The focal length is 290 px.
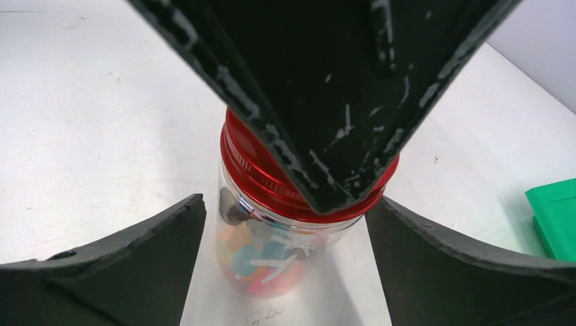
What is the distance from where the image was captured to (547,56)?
1.398ft

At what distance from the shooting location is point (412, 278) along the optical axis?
95 mm

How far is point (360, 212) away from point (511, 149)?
33.1 centimetres

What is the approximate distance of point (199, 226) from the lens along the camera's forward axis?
139 mm

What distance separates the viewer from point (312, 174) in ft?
0.194

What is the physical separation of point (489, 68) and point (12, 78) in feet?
1.872

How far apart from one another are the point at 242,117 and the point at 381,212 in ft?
0.318

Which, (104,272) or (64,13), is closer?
(104,272)

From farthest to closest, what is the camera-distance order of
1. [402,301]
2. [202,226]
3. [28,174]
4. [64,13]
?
[64,13]
[28,174]
[202,226]
[402,301]

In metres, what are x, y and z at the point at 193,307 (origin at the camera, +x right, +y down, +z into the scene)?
(-0.056, 0.083, 0.170)

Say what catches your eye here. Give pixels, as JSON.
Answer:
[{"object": "small clear jar", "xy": [285, 238]}, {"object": "candies", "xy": [272, 261]}]

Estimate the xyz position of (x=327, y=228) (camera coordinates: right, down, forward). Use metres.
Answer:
(0.013, 0.021, 0.099)

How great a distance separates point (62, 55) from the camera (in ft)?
0.864

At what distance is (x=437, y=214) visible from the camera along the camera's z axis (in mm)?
251

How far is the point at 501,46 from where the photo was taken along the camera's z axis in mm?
479

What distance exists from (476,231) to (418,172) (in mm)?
68

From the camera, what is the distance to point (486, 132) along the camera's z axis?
0.339 metres

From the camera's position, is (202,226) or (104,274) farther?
(202,226)
